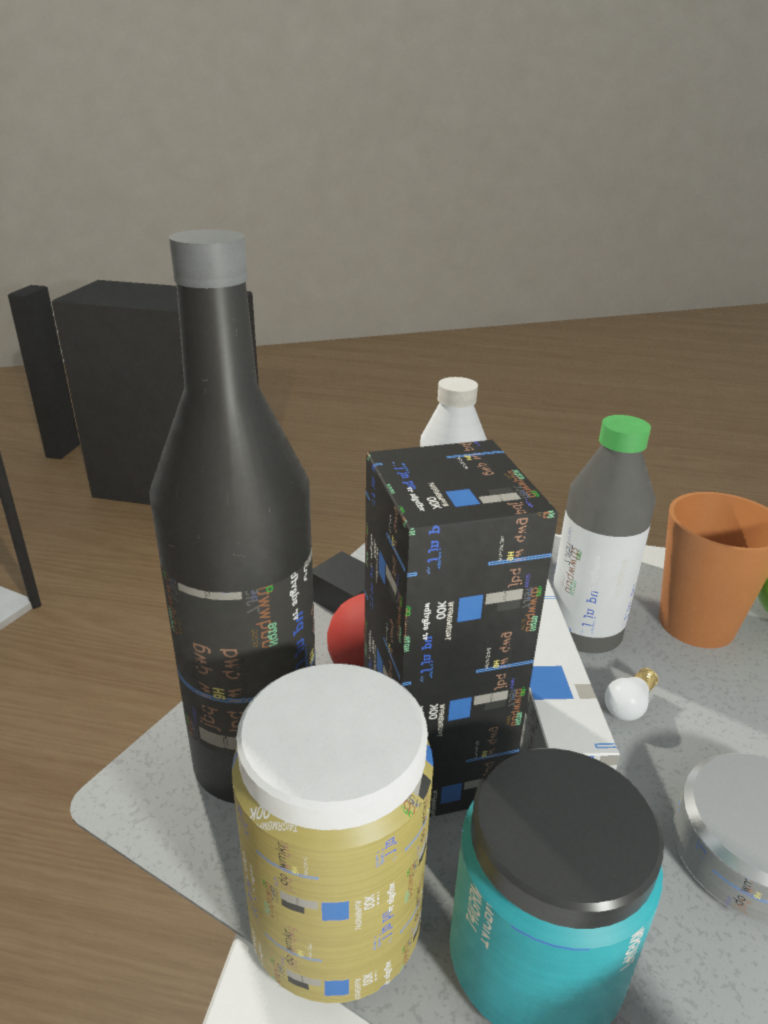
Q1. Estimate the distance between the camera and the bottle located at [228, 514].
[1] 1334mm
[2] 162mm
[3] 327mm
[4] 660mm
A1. 3

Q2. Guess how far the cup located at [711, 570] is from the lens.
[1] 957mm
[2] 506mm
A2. 2

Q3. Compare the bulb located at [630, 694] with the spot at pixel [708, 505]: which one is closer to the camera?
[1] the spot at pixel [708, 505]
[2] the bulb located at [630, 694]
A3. 2

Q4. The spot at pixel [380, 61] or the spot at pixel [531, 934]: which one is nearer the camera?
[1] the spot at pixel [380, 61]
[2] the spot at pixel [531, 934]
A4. 2

